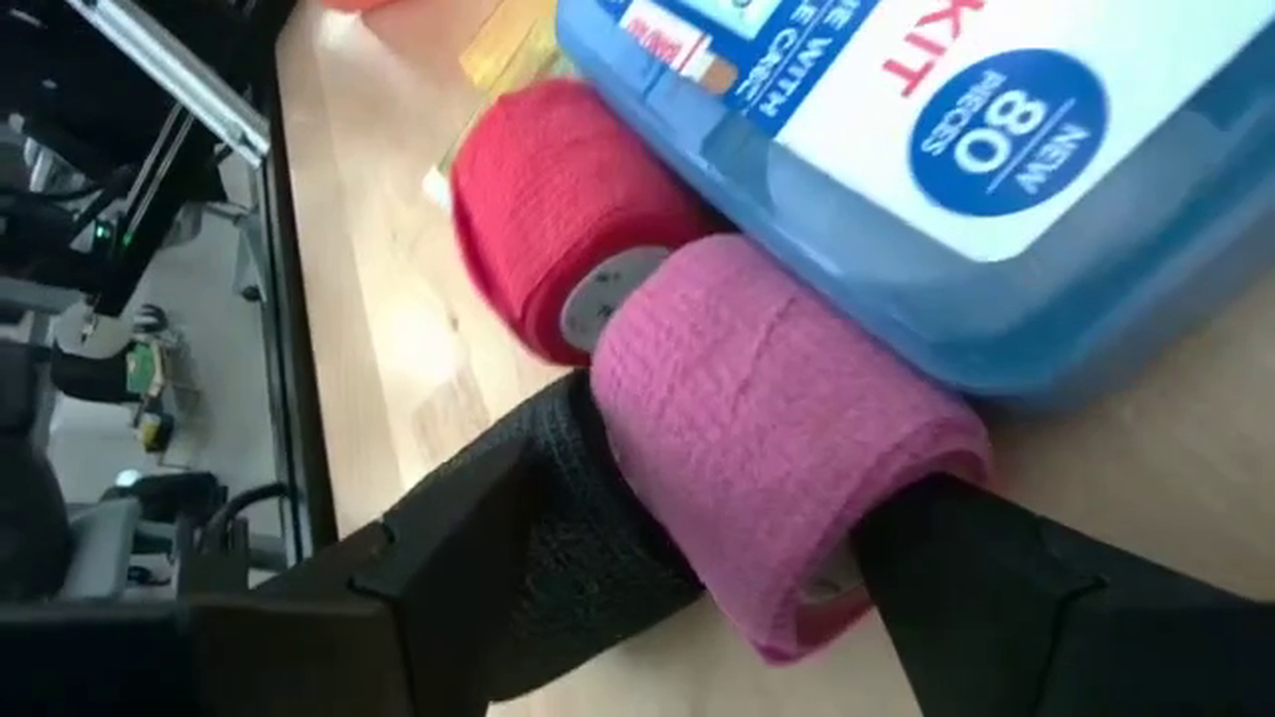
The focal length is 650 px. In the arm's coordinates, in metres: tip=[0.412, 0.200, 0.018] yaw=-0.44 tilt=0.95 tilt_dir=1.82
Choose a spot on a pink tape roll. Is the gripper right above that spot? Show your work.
Pink tape roll: at (767, 449)
Spot straight below the gripper: (697, 467)
Offset right in the picture: about 0.021 m
Offset up in the picture: about -0.001 m
Picture right, in the arm's axes = (cos(yaw), sin(yaw)) = (cos(-0.44), sin(-0.44)) = (0.905, -0.426)
Picture up, in the arm's axes = (-sin(yaw), cos(yaw)) = (0.426, 0.905)
Move = offset right * picture right + offset up * picture up = 0.021 * (0.905, -0.426) + (-0.001) * (0.426, 0.905) = (0.019, -0.010) m
Target = tip + move = (0.412, 0.200) + (0.019, -0.010) = (0.431, 0.190) m
Length of the move = sqrt(0.019^2 + (-0.010)^2) = 0.021 m
Lined up (within 0.02 m)? 0.021 >= 0.02, so no
